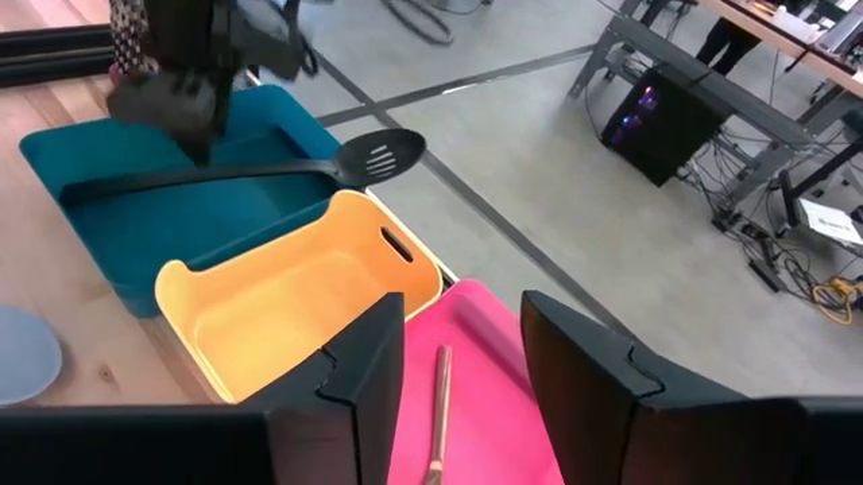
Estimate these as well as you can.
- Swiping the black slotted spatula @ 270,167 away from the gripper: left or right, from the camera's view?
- left
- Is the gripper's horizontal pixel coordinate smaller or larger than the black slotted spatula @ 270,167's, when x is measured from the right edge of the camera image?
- smaller
